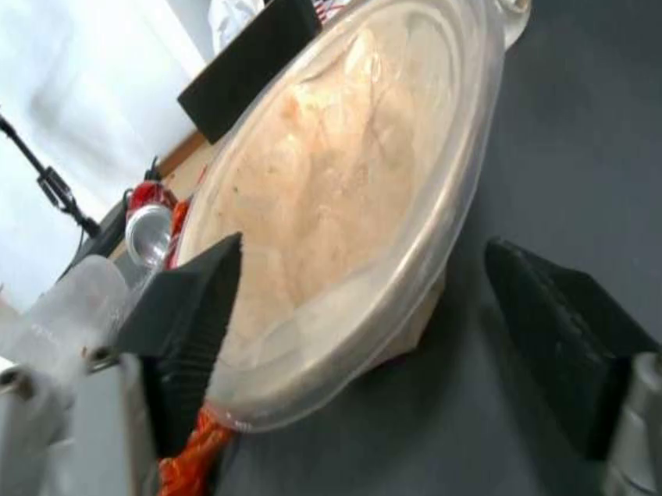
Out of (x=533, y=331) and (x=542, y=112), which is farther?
(x=542, y=112)

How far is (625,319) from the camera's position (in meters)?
0.089

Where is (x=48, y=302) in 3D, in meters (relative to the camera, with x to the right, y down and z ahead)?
(-0.278, 0.040, 0.372)

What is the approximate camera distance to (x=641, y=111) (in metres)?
0.150

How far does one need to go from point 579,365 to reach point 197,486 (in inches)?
6.90

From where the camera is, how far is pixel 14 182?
0.885 m

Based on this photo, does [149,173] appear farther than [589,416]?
Yes

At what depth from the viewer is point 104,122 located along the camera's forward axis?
0.781m

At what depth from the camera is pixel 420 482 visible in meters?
0.129

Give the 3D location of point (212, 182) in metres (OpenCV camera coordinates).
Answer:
(-0.071, -0.030, 0.228)

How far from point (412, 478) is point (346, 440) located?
0.034 metres

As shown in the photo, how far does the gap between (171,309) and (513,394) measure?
4.27 inches

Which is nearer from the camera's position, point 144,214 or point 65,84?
point 144,214

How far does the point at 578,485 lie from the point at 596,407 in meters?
0.029

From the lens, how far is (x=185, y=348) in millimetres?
93

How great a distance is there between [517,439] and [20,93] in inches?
39.00

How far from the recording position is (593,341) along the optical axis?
86 millimetres

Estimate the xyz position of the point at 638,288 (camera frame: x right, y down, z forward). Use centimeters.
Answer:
(9.6, 0.9, 11.7)

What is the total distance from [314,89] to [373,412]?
0.508 feet

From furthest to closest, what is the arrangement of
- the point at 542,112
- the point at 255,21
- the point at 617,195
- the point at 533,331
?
the point at 255,21, the point at 542,112, the point at 617,195, the point at 533,331

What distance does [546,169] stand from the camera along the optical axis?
165 mm

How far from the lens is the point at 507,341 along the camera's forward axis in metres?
0.136

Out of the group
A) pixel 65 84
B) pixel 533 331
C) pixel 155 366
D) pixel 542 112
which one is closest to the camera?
pixel 155 366
